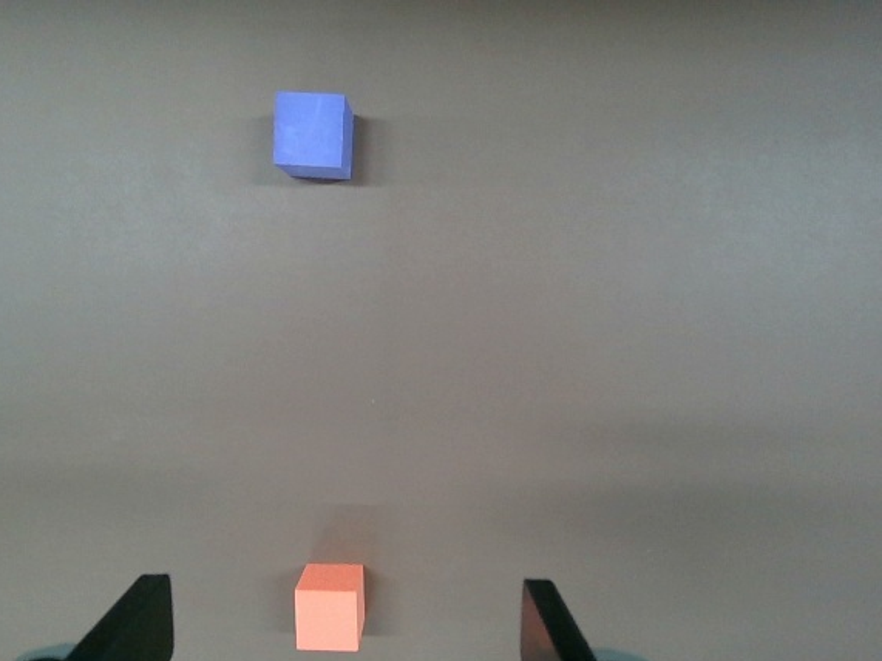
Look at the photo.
Please state the horizontal and vertical adjustment that aligns the gripper's axis with the purple block at <314, 133>. (in cm) Positive means left and up.
[+5.2, +22.3]
Where is the orange block at <331, 607> vertically relative to where my hand is pointing, in the wrist camera image (cm)? Use signs: + is up.
-21.3
Left or right of the claw is the orange block at <331, 607>?
left
distance from camera to the purple block at <314, 133> (cm)?
51.0
